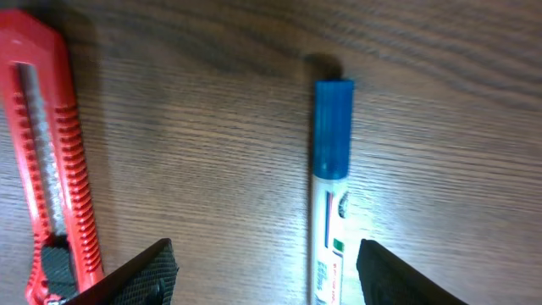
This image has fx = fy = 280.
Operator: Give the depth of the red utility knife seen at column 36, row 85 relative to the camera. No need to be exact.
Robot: Approx. 11 centimeters
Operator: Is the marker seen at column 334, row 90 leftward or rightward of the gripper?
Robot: Right
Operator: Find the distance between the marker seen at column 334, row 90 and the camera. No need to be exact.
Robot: Approx. 10 centimeters
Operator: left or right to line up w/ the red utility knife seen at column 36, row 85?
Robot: Left
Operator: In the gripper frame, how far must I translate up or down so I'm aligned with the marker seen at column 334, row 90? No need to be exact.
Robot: Up 5 centimeters
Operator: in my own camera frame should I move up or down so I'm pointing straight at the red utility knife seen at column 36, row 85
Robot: Up
